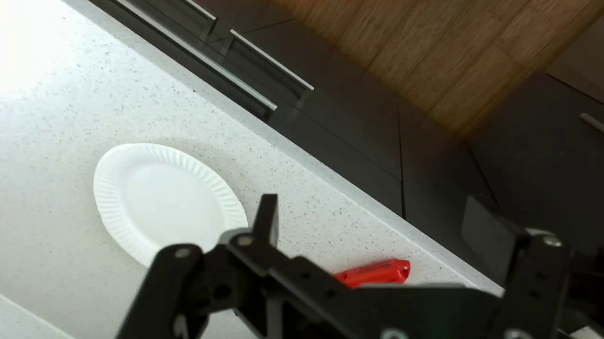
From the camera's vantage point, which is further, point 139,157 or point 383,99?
point 383,99

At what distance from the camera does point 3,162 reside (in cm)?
50.7

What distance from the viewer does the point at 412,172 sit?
2.187 ft

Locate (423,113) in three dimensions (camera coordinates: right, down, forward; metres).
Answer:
(0.417, -0.203, 1.215)

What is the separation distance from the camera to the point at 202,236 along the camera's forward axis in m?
0.491

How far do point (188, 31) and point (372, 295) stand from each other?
58.1 centimetres

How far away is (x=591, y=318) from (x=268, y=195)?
12.3 centimetres

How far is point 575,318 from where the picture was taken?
19.53 inches

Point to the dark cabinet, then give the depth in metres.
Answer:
(339,117), 0.668 metres

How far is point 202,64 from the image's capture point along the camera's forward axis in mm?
476

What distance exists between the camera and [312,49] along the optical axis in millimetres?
990

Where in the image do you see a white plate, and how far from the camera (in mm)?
(165, 198), 471 mm

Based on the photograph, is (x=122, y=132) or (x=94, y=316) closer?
(x=122, y=132)

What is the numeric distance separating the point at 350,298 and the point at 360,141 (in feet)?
1.853

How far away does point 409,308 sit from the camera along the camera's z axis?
3.47 inches

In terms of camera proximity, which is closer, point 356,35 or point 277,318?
point 277,318

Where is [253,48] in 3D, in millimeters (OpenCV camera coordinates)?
(-89, -215, 605)

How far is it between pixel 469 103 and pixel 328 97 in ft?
2.448

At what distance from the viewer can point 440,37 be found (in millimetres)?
1167
